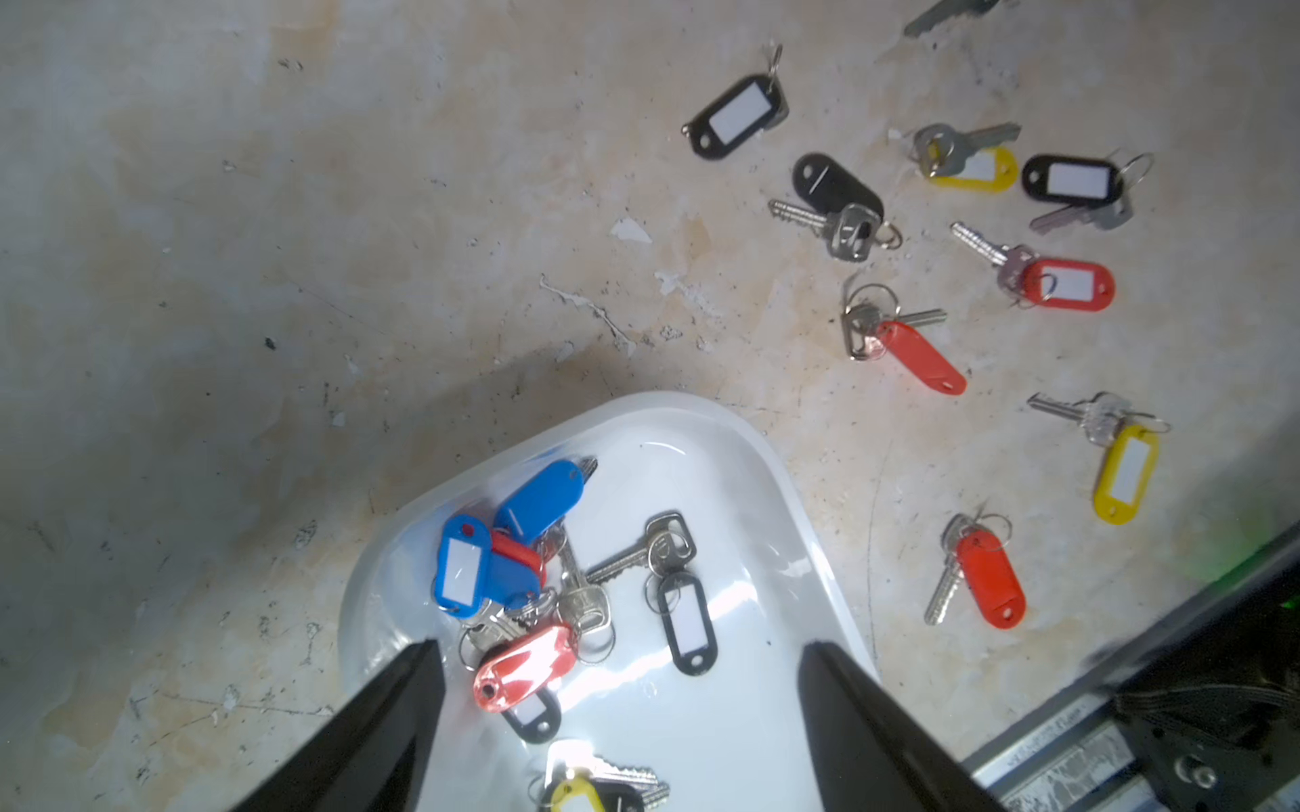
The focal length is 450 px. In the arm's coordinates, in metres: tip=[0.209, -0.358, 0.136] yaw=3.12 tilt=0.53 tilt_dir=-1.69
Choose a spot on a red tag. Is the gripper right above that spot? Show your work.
Red tag: pixel (904, 342)
Where the gripper would land: (621, 536)
Error right in the image ~ 0.143 m
Error up in the image ~ 0.087 m
Image right, in the arm's axes = (cos(yaw), sin(yaw)) = (cos(3.12), sin(3.12)) = (-1.000, 0.022)
Image up, in the arm's axes = (-sin(yaw), cos(yaw)) = (-0.022, -1.000)
Move = error right * image right + error up * image up = 0.143 * (-1.000, 0.022) + 0.087 * (-0.022, -1.000) = (-0.145, -0.084) m
Goal = tip + move = (0.209, -0.358) + (-0.145, -0.084) = (0.064, -0.442) m
Length of the move = sqrt((-0.145)**2 + (-0.084)**2) = 0.168 m
Lined up (within 0.02 m)? 0.168 >= 0.02, so no
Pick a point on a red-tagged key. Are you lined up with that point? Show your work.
Red-tagged key: pixel (539, 658)
Where the gripper would land: (621, 536)
Error right in the image ~ -0.038 m
Error up in the image ~ -0.050 m
Image right, in the arm's axes = (cos(yaw), sin(yaw)) = (cos(3.12), sin(3.12)) = (-1.000, 0.022)
Image up, in the arm's axes = (-sin(yaw), cos(yaw)) = (-0.022, -1.000)
Move = error right * image right + error up * image up = -0.038 * (-1.000, 0.022) + (-0.050) * (-0.022, -1.000) = (0.039, 0.049) m
Goal = tip + move = (0.209, -0.358) + (0.039, 0.049) = (0.248, -0.309) m
Length of the move = sqrt(0.039**2 + 0.049**2) = 0.063 m
Lined up (within 0.02 m)? 0.063 >= 0.02, so no
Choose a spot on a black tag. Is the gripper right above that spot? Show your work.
Black tag: pixel (828, 187)
Where the gripper would land: (621, 536)
Error right in the image ~ 0.105 m
Error up in the image ~ 0.160 m
Image right, in the arm's axes = (cos(yaw), sin(yaw)) = (cos(3.12), sin(3.12)) = (-1.000, 0.022)
Image up, in the arm's axes = (-sin(yaw), cos(yaw)) = (-0.022, -1.000)
Move = error right * image right + error up * image up = 0.105 * (-1.000, 0.022) + 0.160 * (-0.022, -1.000) = (-0.109, -0.158) m
Goal = tip + move = (0.209, -0.358) + (-0.109, -0.158) = (0.100, -0.516) m
Length of the move = sqrt((-0.109)**2 + (-0.158)**2) = 0.192 m
Lined up (within 0.02 m)? 0.192 >= 0.02, so no
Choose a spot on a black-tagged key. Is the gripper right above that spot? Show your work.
Black-tagged key: pixel (1058, 178)
Where the gripper would land: (621, 536)
Error right in the image ~ 0.227 m
Error up in the image ~ 0.167 m
Image right, in the arm's axes = (cos(yaw), sin(yaw)) = (cos(3.12), sin(3.12)) = (-1.000, 0.022)
Image up, in the arm's axes = (-sin(yaw), cos(yaw)) = (-0.022, -1.000)
Move = error right * image right + error up * image up = 0.227 * (-1.000, 0.022) + 0.167 * (-0.022, -1.000) = (-0.231, -0.162) m
Goal = tip + move = (0.209, -0.358) + (-0.231, -0.162) = (-0.022, -0.520) m
Length of the move = sqrt((-0.231)**2 + (-0.162)**2) = 0.282 m
Lined up (within 0.02 m)? 0.282 >= 0.02, so no
